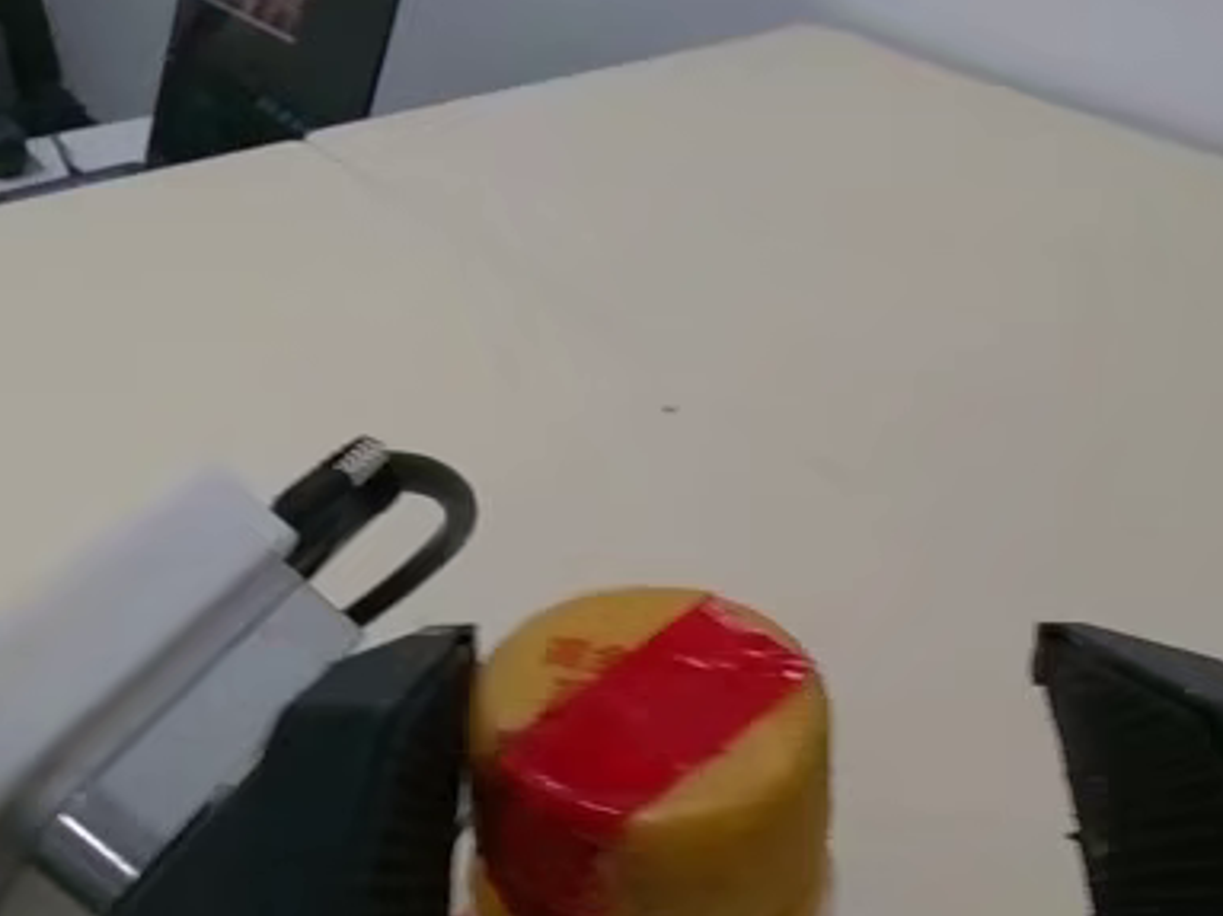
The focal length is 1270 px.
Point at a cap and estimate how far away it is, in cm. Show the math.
Position in the image: (653, 786)
Opposite edges: (477, 802), (828, 802)
Size in the image = 828 - 477 = 351 px
Physical size ≈ 2.6 cm
Depth = focal length * physical size / size in the image = 1270 * 2.6 / 351 = 9.4 cm
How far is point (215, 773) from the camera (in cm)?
11.8
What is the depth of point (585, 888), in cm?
9.0
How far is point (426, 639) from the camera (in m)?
0.10
